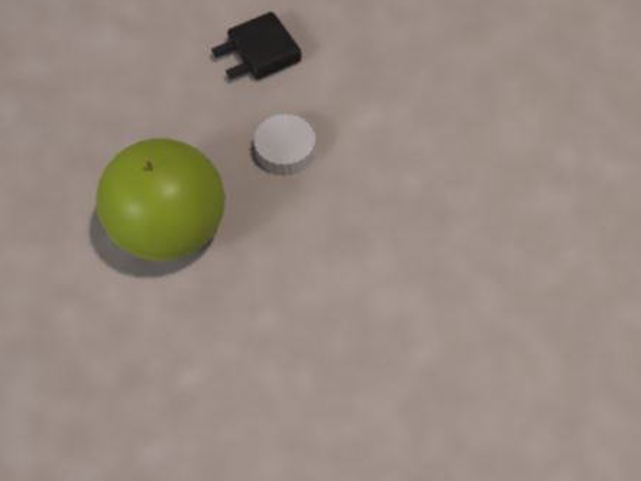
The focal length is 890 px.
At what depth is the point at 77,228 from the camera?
0.586m

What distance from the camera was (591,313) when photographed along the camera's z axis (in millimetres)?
546

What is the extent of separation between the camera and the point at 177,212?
522 mm

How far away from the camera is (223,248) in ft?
1.890

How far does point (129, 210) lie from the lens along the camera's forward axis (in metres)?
0.521

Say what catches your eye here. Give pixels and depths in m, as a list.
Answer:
- cap (285, 144): 0.595 m
- charger (259, 47): 0.632 m

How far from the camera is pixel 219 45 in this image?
0.640 m
